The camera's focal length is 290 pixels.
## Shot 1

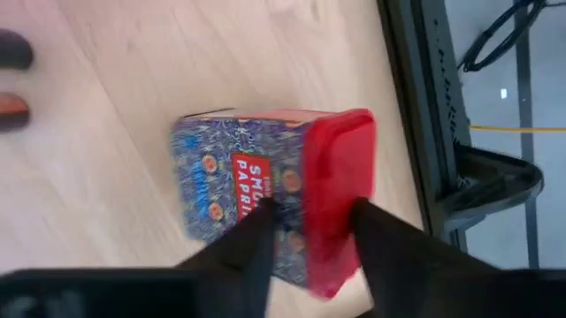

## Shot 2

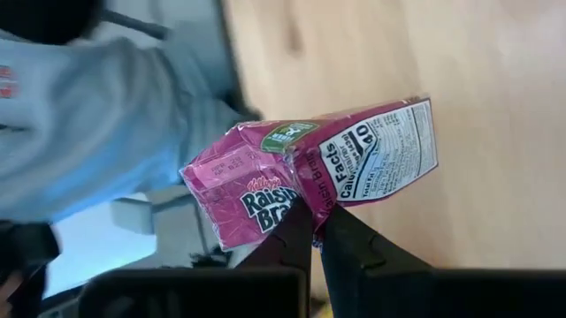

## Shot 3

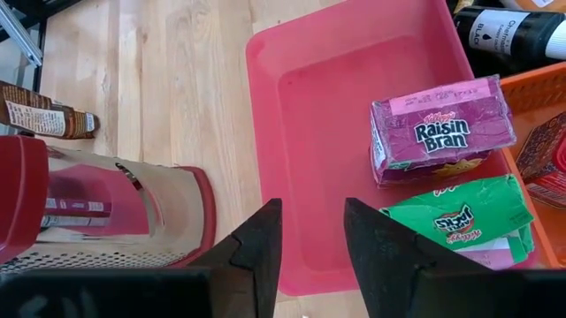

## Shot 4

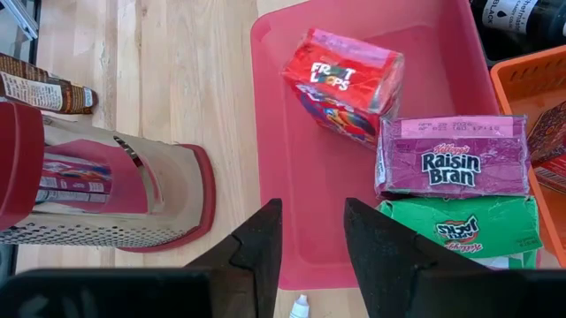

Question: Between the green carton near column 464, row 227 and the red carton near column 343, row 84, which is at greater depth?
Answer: The red carton.

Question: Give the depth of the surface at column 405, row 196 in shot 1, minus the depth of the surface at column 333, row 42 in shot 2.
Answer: -7.2 cm.

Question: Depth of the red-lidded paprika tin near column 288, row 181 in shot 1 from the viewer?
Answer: Approx. 9.2 cm.

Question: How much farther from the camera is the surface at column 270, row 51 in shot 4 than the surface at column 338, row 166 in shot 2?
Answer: 21.8 cm.

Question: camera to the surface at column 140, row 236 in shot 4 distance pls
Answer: Approx. 27.0 cm.

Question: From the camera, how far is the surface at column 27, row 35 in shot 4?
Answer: Approx. 52.3 cm.

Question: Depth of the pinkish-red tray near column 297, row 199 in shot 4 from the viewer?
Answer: Approx. 30.1 cm.

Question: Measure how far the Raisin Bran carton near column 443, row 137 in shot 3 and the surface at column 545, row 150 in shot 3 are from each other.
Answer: Approx. 10.4 cm.

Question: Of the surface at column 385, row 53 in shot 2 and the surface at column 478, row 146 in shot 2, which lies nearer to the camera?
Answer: The surface at column 478, row 146 in shot 2.

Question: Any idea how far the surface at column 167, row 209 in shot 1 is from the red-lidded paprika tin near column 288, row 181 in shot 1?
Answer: Approx. 8.9 cm.

